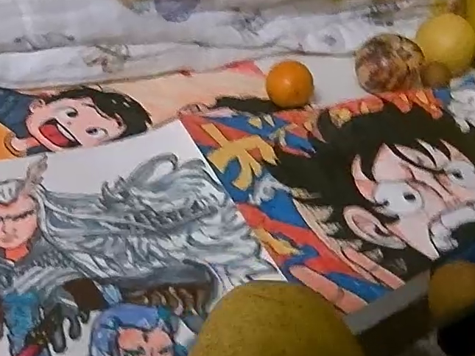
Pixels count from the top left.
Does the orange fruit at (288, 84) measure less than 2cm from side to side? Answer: no
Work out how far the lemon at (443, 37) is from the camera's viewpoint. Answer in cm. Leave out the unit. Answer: 43.2
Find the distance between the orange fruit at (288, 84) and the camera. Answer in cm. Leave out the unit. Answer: 35.7
